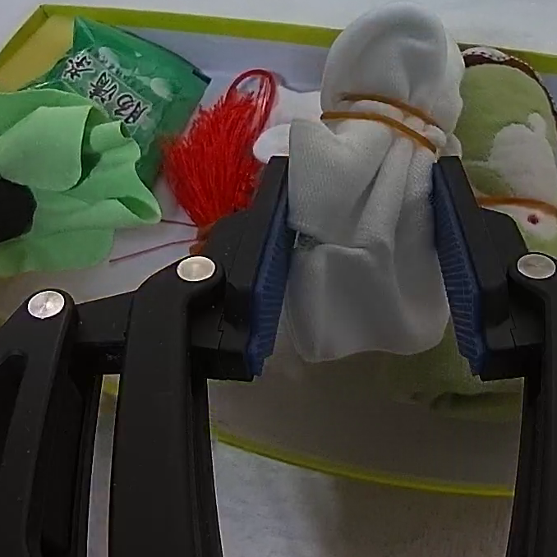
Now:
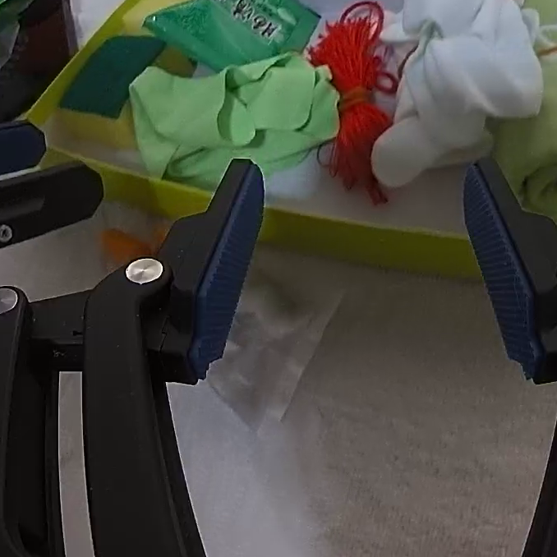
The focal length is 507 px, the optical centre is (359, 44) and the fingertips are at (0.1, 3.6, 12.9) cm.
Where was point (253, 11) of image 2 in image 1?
[117, 88]
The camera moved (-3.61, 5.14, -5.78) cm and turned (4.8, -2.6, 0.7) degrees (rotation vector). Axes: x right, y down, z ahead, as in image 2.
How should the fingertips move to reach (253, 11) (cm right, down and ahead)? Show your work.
In image 1: (117, 88)
Lens distortion: significant, but it mostly cancels in the depth
Corrected for the turn = (117, 88) rotated by (-4.8, 2.6, -0.7) degrees = (143, 133)
Parallax in y = 133 - 11 = 122 px
Pixels from centre = 133 - 44 = 89 px
Depth = (focal length * move down - pixels from centre * move ahead) / parallax = (507 * 5.14 - 89 * (-5.78)) / 122 = (2605.98 - (-514.42)) / 122 = 3120.4 / 122 = 25.6 cm
Right of the camera = (x - centre x) * depth / focal length = (253 - 359) * 25.6 / 507 = -5.4 cm
Down from the camera = (y - centre y) * depth / focal length = (11 - 44) * 25.6 / 507 = -1.7 cm
From the fingertips = (right, down, depth) - fingertips = (-5.4, -1.7, 25.6) - (0.1, 3.6, 12.9) = (-5.5, -5.3, 12.7) cm
Would the fingertips close on that exact spot? no
